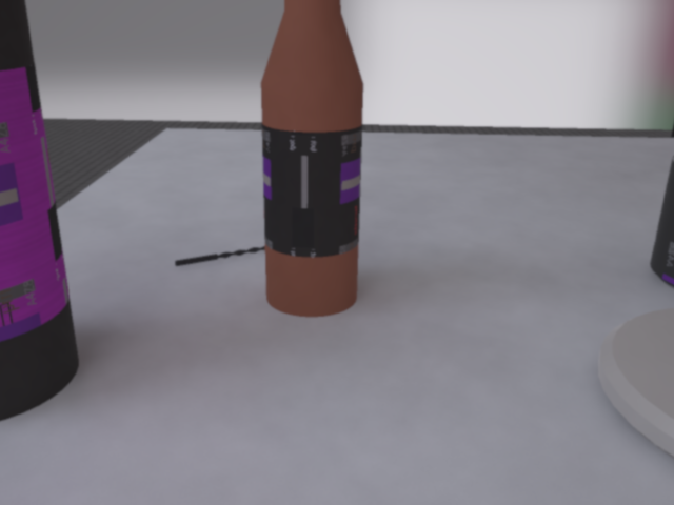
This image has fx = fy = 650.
How far from the camera would you say the spot at pixel x=17, y=89 is?
A. 508 mm
B. 1788 mm
C. 271 mm
D. 953 mm

C

The spot at pixel x=56, y=283 is less than 500 mm from camera, true?
A. Yes
B. No

A

How far is the spot at pixel x=75, y=243 beyond the spot at pixel x=30, y=242 as seen from the camera?
A. 109 mm
B. 223 mm

B

distance camera the spot at pixel x=209, y=214
A. 586 mm
B. 278 mm

A

Camera-to-spot at pixel x=264, y=122 range?
A. 374 mm
B. 701 mm
C. 1313 mm

A

